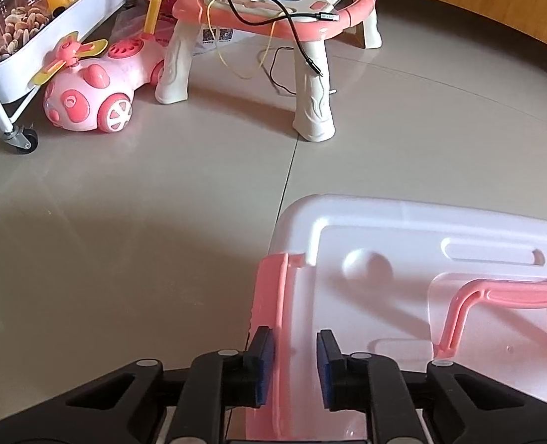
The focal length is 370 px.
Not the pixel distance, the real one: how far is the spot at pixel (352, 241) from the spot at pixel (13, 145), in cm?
50.8 cm
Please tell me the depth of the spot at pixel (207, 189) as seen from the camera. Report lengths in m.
0.437 m
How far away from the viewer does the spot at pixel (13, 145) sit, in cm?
44.3 cm
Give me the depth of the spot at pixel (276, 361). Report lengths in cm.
16.9 cm
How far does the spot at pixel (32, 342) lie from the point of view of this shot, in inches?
12.6 in
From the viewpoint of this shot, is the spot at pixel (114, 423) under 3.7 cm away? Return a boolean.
false
